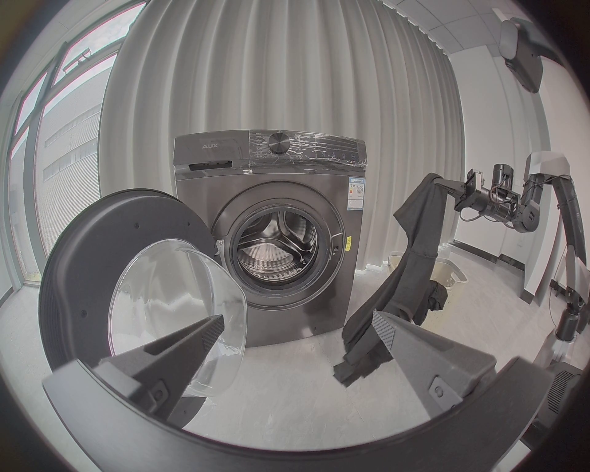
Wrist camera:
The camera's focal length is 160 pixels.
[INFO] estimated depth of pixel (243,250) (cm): 77
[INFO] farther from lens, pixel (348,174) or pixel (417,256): pixel (348,174)
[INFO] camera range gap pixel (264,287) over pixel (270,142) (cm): 18
